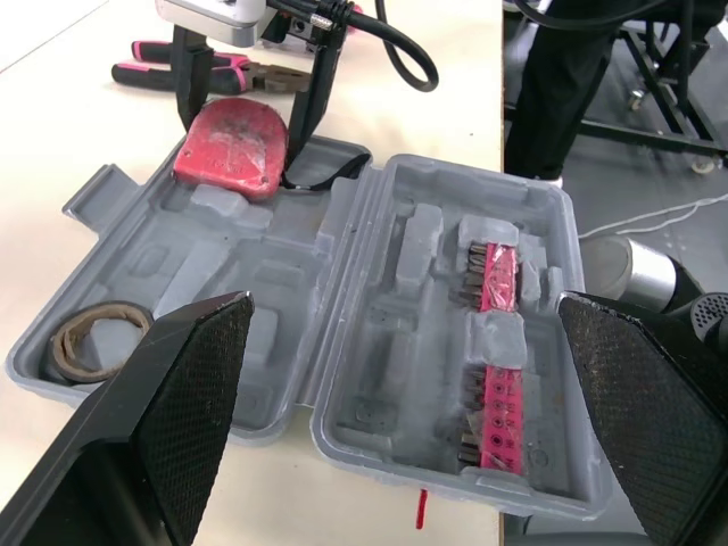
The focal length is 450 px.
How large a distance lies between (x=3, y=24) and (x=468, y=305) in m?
0.48

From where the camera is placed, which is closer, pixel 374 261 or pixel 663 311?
pixel 374 261

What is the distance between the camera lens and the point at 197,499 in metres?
0.07

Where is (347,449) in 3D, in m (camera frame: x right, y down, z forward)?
(-0.007, 0.068, 0.168)

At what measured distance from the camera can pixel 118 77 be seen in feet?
1.12

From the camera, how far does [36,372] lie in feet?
0.61

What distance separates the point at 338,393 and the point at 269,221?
115 mm

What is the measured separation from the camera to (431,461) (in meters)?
0.18

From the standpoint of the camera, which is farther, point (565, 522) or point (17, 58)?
point (17, 58)

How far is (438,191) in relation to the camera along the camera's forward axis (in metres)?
0.29

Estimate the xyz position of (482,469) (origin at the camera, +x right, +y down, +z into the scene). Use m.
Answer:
(0.045, 0.077, 0.172)

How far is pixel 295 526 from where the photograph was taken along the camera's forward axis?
0.17m

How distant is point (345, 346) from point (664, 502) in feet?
0.48

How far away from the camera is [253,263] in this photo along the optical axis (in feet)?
0.79

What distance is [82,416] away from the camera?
0.190 ft

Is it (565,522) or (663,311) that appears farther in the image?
(663,311)

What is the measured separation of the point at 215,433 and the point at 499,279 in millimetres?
189
